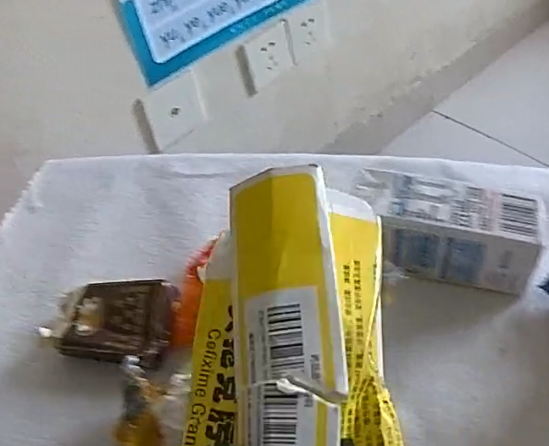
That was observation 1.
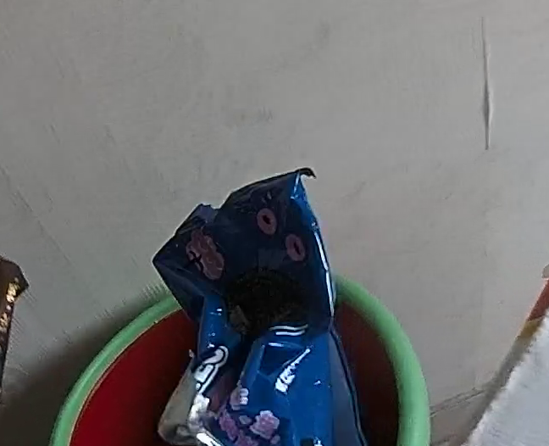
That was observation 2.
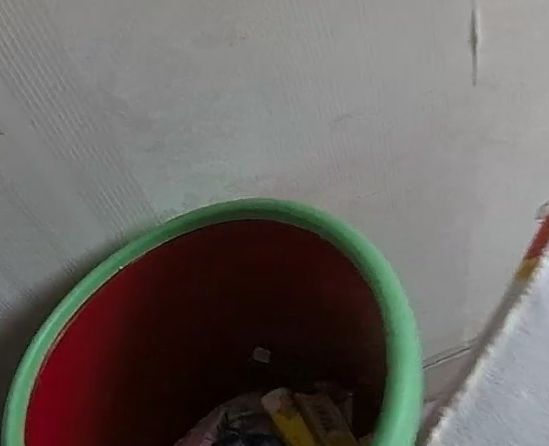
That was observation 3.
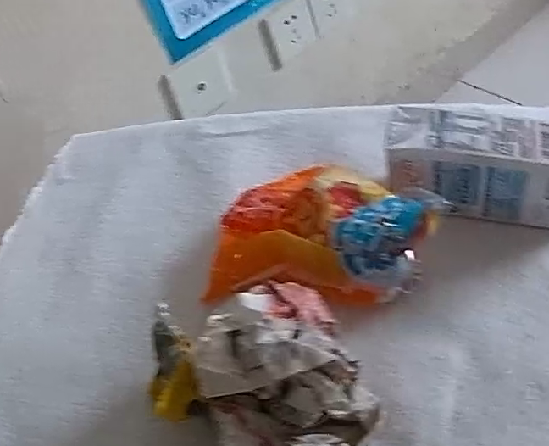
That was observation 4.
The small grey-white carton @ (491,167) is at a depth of 0.26 meters.
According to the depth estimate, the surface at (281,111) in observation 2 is 0.34 meters from the camera.
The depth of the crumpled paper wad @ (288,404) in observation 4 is 0.20 meters.
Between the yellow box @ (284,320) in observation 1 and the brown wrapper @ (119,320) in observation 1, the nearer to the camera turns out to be the yellow box.
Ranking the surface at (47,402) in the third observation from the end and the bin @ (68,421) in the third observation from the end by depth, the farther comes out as the surface at (47,402) in the third observation from the end.
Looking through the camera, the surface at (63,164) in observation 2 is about 0.32 meters away.
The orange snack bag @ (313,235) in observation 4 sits 0.26 meters from the camera.
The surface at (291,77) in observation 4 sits 0.80 meters from the camera.
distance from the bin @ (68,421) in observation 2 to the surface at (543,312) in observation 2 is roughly 0.34 meters
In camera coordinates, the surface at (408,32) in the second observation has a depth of 0.32 meters.
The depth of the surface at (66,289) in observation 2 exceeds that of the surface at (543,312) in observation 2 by 0.06 meters.
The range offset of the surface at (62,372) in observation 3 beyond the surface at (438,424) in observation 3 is 0.09 meters.
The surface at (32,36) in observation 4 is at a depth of 0.50 meters.
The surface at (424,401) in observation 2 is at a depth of 0.26 meters.
